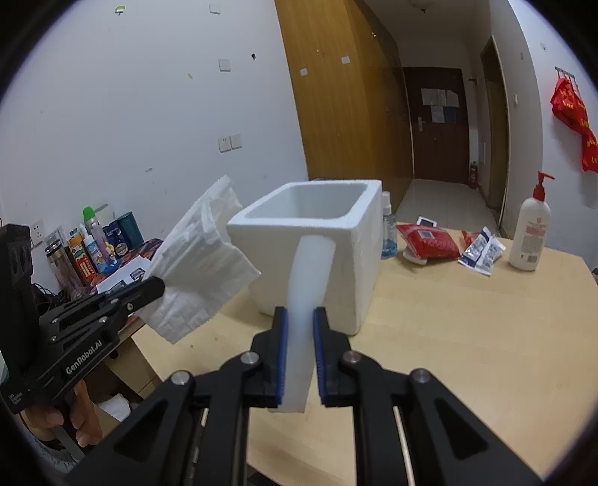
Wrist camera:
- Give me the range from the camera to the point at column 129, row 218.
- 74.5 cm.
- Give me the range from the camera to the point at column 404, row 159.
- 264.8 cm.
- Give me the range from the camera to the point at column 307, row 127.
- 165.3 cm.
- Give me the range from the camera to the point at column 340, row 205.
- 37.2 cm.
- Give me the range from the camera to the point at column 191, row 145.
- 99.1 cm.
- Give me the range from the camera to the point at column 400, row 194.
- 252.6 cm.
